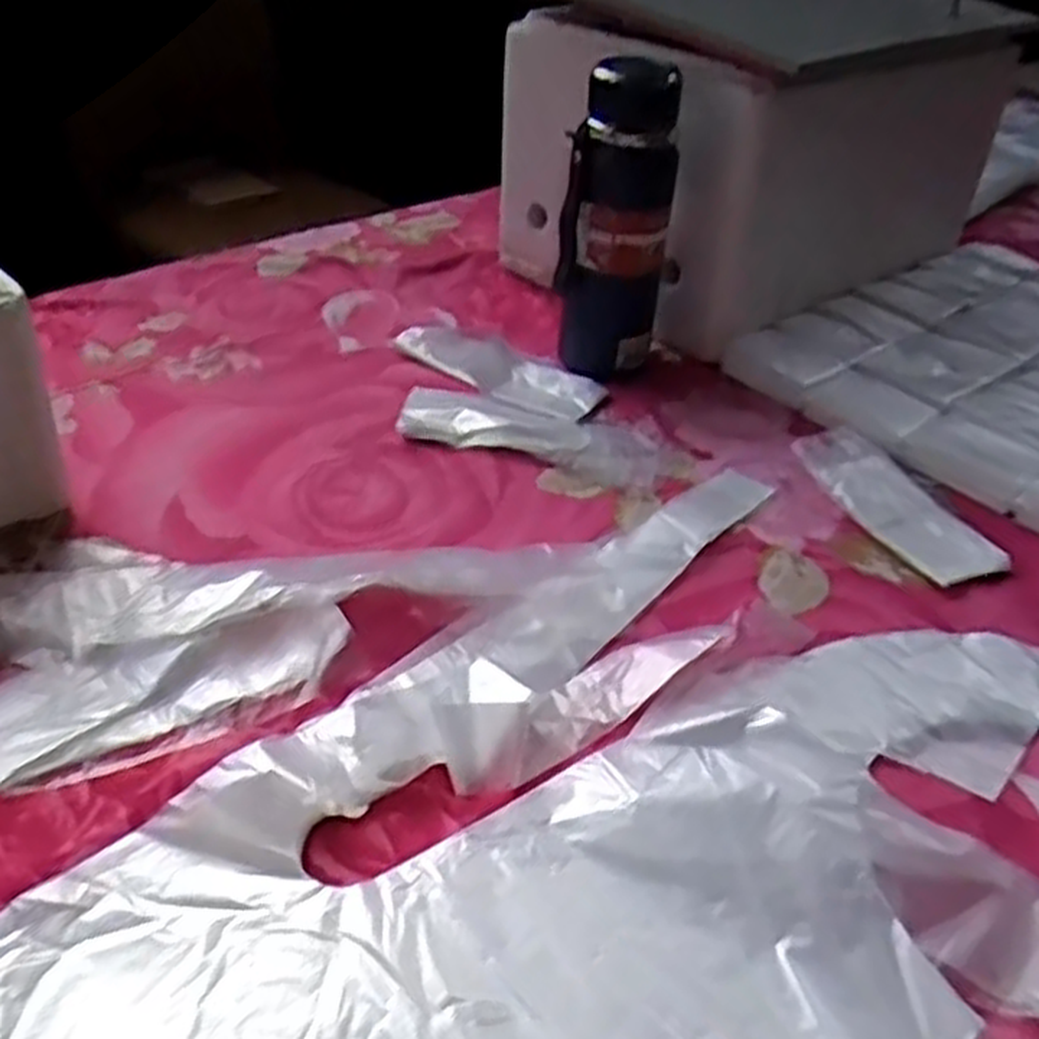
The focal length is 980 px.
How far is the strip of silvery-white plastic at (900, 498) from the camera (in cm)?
68.8
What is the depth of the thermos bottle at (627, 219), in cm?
76.7
